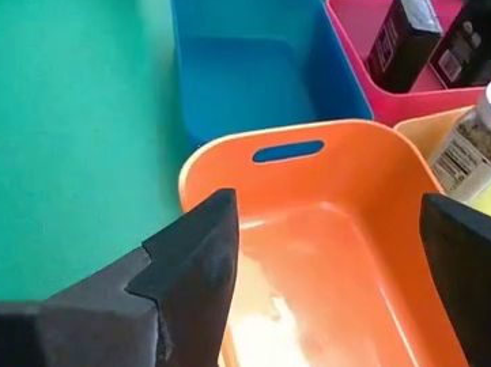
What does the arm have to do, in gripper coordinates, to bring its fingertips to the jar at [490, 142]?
right: 11.2cm / down: 4.6cm / forward: 16.1cm
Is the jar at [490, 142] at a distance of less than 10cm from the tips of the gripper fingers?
no
